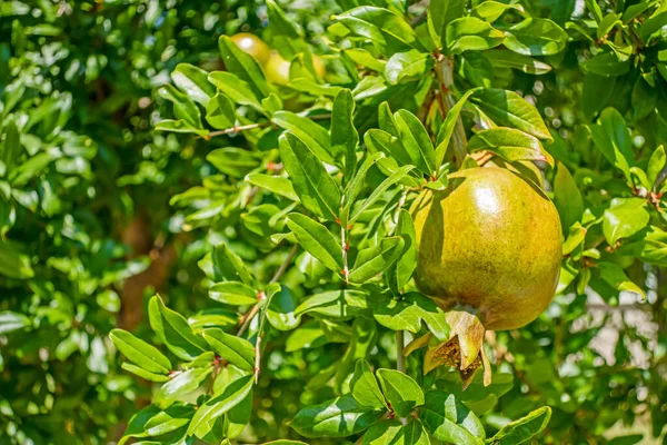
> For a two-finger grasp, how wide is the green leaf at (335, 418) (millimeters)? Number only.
19
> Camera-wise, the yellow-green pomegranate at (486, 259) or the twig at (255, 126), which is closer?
yellow-green pomegranate
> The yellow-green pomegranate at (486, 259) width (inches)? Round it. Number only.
3
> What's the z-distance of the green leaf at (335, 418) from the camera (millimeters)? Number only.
627
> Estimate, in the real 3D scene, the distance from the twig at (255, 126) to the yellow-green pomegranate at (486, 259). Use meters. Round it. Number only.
0.23
